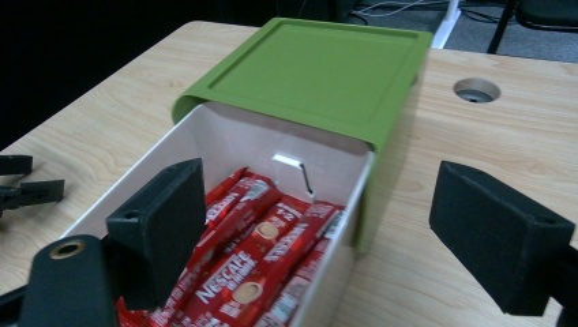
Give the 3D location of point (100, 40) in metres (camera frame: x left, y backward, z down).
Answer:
(0.631, -0.985, -0.413)

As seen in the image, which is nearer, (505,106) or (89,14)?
(505,106)

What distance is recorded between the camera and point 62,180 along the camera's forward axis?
328 mm

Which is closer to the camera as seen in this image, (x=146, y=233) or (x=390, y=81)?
(x=146, y=233)

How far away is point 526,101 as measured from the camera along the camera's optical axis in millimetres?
330

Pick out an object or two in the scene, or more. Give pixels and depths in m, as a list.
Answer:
- green lid (321, 67): 0.208 m
- packets (250, 269): 0.181 m

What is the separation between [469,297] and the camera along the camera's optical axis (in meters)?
0.211

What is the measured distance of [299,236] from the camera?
19.1 cm

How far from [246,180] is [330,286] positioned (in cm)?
12.4

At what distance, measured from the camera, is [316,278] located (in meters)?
0.124

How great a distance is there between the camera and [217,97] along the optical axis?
0.194 metres

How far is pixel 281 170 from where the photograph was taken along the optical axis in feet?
0.747

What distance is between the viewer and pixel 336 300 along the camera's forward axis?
0.191m

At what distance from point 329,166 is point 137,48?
3.888 feet

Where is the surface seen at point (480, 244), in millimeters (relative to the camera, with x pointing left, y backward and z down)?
(-50, -77, 21)

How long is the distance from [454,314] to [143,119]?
1.367 feet

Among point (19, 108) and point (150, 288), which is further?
point (19, 108)

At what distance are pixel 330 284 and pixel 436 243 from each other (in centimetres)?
13.3
